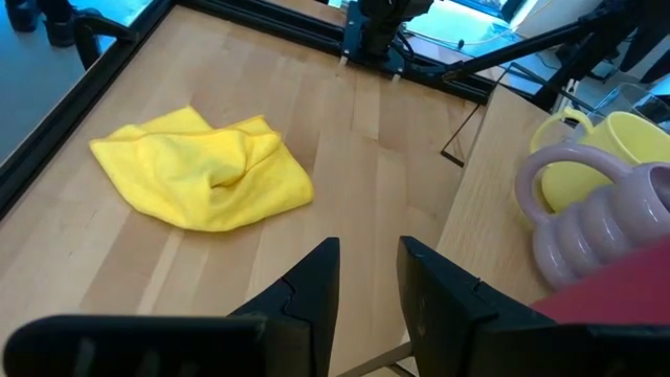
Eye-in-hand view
Side to side, the width of the yellow cloth is about 200mm.
The camera sees the yellow cloth at a depth of 347mm.
Looking at the purple mug at [608, 224] and the yellow-green mug at [643, 135], the camera sits closer to the purple mug.
